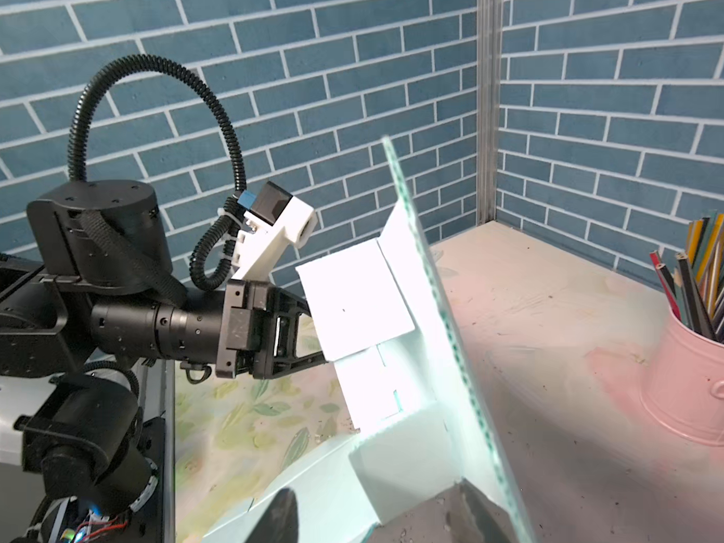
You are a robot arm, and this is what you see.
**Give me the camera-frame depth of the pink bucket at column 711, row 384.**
31.7 centimeters.

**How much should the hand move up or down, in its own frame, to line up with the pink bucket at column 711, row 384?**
11.6 centimeters down.

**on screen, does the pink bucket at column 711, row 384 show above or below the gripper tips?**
Above.

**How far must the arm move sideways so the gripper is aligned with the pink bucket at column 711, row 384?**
31.2 centimeters to the right.

